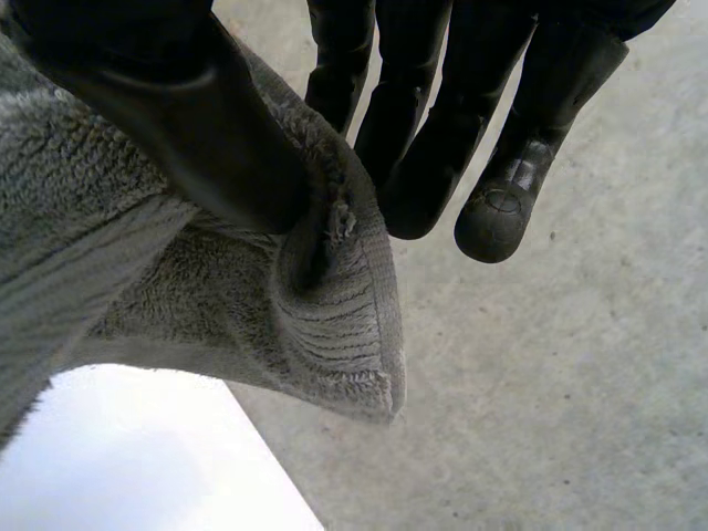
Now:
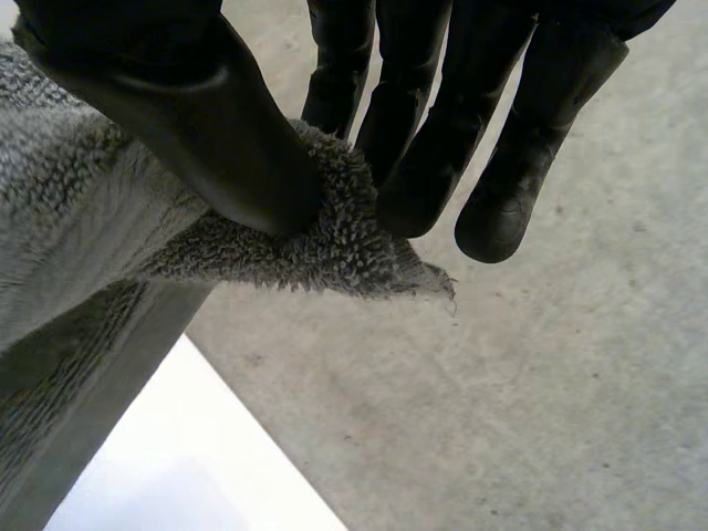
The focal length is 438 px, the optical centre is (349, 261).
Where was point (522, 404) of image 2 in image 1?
[494, 416]
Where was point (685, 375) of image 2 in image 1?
[650, 406]
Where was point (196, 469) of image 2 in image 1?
[177, 447]
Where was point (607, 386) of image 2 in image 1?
[577, 408]
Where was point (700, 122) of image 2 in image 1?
[696, 167]
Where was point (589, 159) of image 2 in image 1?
[586, 190]
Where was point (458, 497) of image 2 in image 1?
[424, 496]
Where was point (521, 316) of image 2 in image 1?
[503, 333]
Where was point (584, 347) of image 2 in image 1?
[559, 369]
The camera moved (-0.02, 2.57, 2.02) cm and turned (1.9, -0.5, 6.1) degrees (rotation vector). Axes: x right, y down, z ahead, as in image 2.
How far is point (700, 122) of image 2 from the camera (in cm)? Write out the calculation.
Match in image 1: (696, 167)
Lens distortion: small
Without the rotation = (696, 167) rotated by (-1.9, 0.5, -6.1) degrees = (688, 145)
Disparity in y = 145 - 122 = 23 px
Pixels from centre = 145 - 261 = -116 px
Depth = (focal length * move down - pixels from centre * move ahead) / disparity = (438 * 2.57 - (-116) * 2.02) / 23 = (1125.66 - (-234.32)) / 23 = 1359.98 / 23 = 59.1 cm
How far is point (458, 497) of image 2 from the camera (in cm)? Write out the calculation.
Match in image 1: (424, 496)
Lens distortion: small
Without the rotation = (424, 496) rotated by (-1.9, 0.5, -6.1) degrees = (455, 506)
Disparity in y = 506 - 497 = 9 px, too small to triangulate
Depth ≈ 68.4 cm
